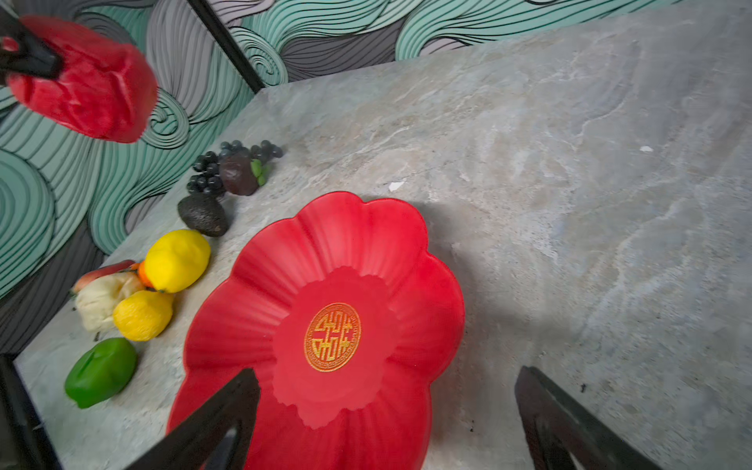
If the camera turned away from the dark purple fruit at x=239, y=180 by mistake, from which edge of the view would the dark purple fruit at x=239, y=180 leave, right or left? left
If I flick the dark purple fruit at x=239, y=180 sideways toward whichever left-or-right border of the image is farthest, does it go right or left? right
